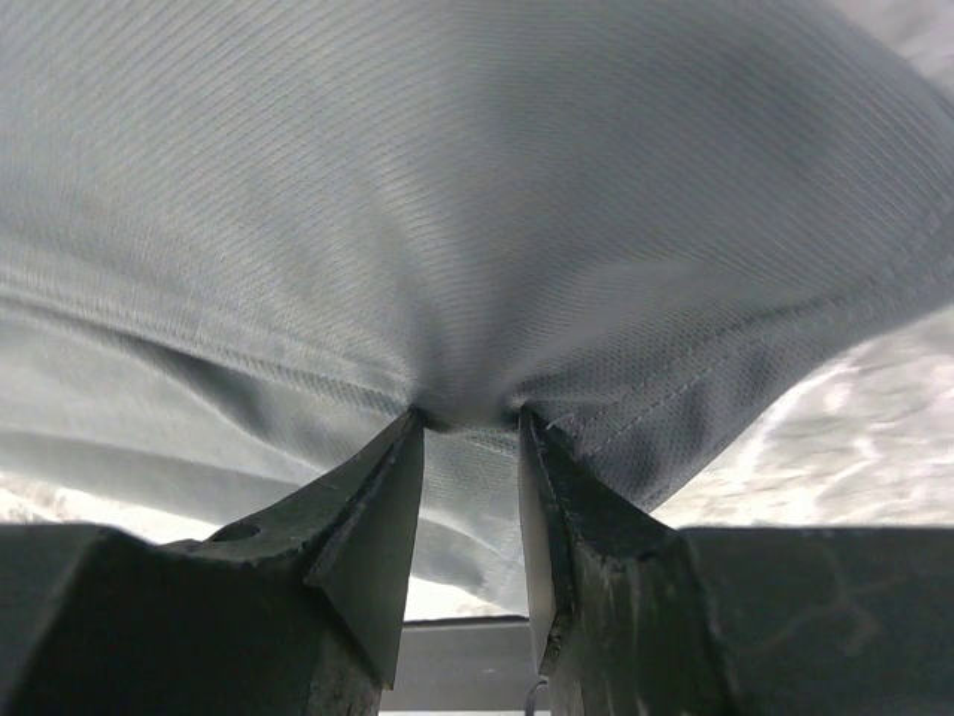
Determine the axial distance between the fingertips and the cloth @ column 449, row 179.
9 mm
